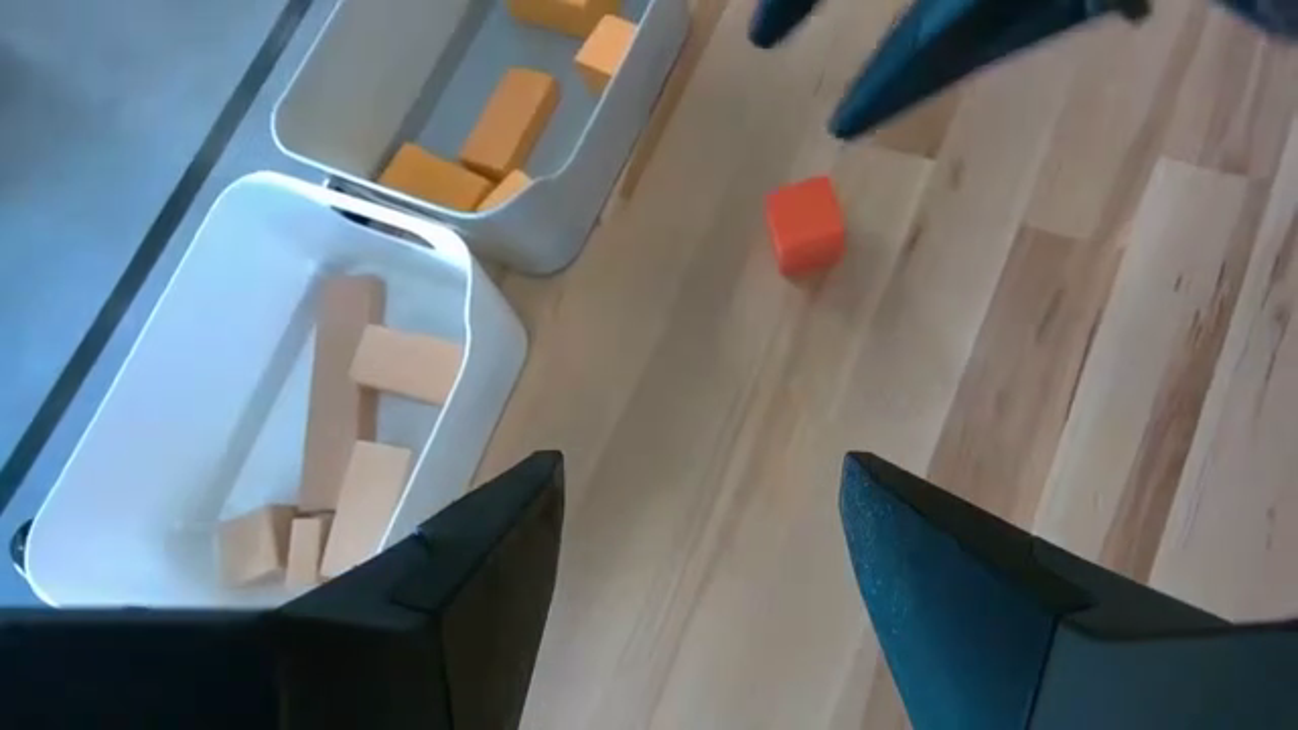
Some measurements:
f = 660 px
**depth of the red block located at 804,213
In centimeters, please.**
It's about 28.9 centimeters away.

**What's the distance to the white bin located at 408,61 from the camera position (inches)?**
Depth: 14.0 inches.

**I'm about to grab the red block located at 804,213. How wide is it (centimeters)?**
About 3.1 centimeters across.

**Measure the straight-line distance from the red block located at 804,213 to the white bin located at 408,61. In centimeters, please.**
~23.4 centimeters

